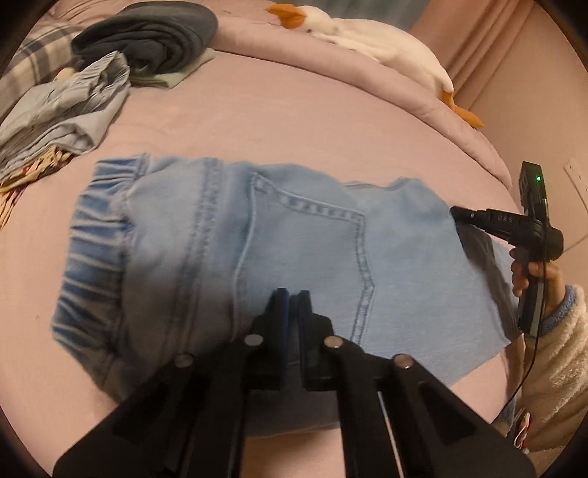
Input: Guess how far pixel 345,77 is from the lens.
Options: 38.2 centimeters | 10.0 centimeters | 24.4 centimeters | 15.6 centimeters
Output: 38.2 centimeters
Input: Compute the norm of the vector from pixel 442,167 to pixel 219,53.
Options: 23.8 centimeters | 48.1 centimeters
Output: 48.1 centimeters
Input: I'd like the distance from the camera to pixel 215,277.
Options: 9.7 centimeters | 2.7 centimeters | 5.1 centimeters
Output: 9.7 centimeters
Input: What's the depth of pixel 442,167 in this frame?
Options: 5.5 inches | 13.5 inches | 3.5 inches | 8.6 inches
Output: 13.5 inches
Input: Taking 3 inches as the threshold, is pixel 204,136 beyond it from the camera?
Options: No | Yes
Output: Yes
